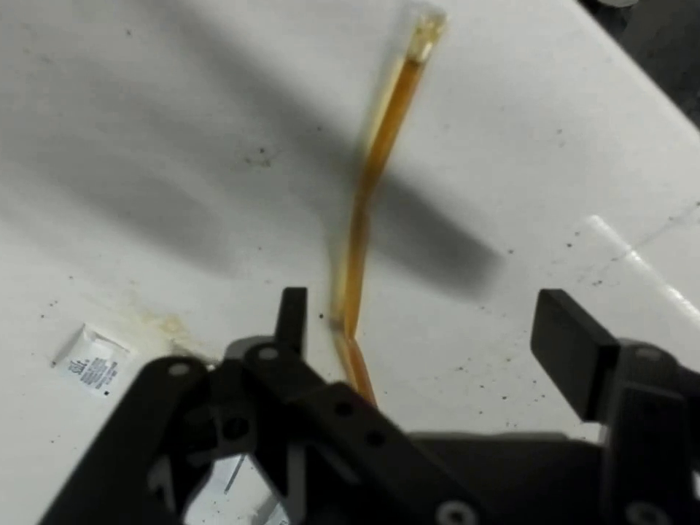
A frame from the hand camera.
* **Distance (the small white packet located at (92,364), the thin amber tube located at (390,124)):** 0.160 m
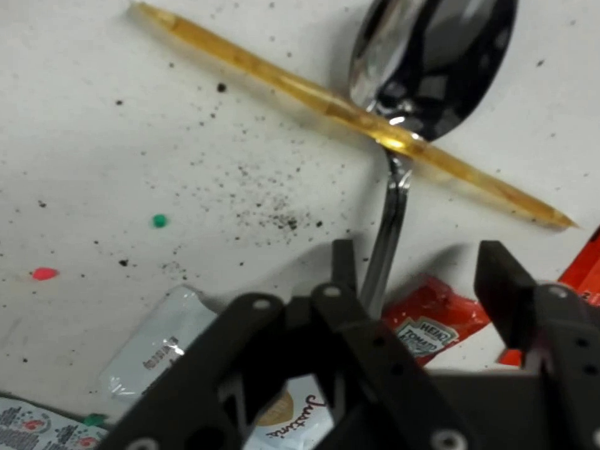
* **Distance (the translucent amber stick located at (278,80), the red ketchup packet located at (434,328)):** 0.118 m
